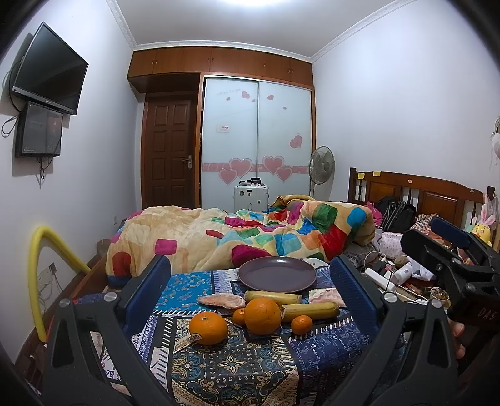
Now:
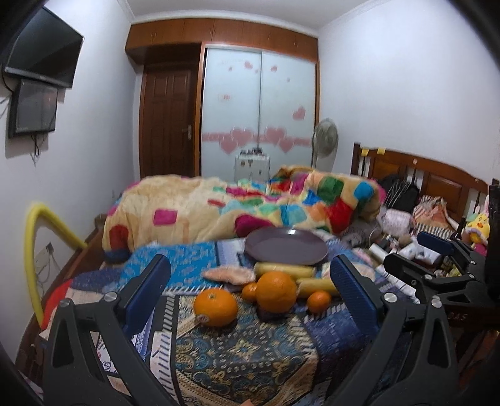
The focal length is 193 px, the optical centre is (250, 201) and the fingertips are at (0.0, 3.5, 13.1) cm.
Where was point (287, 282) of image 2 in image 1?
[272, 307]
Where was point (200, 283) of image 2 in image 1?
[196, 308]
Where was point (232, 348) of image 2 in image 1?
[221, 363]
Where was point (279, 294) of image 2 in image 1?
[263, 318]
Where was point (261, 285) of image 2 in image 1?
[248, 309]
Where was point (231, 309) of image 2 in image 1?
[221, 330]
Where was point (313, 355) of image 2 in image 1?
[294, 370]
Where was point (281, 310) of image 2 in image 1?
[265, 331]
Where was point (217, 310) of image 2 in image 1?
[209, 330]
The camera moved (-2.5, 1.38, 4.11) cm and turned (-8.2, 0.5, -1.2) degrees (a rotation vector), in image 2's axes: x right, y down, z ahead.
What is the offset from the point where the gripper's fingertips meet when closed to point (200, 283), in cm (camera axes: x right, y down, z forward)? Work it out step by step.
Match in image 1: (196, 308)
Lens distortion: too large to triangulate
Depth ≈ 32.3 cm
Right of the camera ≈ -9.3 cm
Down from the camera ≈ 15.0 cm
From the fingertips = (right, down, depth) - fingertips = (-9.3, 15.0, 32.3) - (0.0, 3.5, 13.1) = (-9.3, 11.5, 19.2) cm
Would the fingertips close on that exact spot? no
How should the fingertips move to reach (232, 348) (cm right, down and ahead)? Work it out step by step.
Match in image 1: (221, 363)
Lens distortion: too large to triangulate
Depth ≈ 19.0 cm
Right of the camera ≈ -2.3 cm
Down from the camera ≈ 18.6 cm
From the fingertips = (right, down, depth) - fingertips = (-2.3, 18.6, 19.0) - (0.0, 3.5, 13.1) = (-2.3, 15.1, 5.9) cm
Would the fingertips close on that exact spot? no
